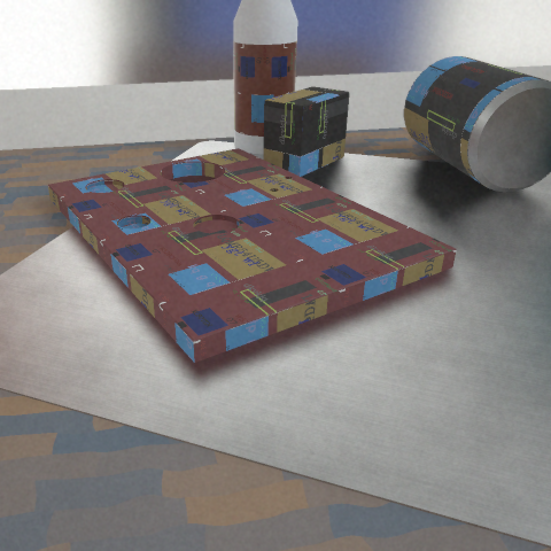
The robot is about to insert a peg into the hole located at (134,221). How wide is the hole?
2 cm
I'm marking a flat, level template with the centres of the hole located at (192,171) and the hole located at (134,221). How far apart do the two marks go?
9 cm
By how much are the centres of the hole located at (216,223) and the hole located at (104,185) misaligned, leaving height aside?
10 cm
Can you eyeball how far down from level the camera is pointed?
29 degrees
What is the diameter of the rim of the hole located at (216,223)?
3 cm
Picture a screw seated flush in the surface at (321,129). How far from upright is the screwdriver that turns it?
90 degrees
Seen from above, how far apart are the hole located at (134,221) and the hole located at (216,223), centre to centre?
5 cm
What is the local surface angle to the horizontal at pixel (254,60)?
90 degrees
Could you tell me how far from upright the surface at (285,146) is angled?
0 degrees
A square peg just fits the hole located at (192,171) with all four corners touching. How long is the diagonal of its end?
5 cm
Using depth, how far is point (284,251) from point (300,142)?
15 cm
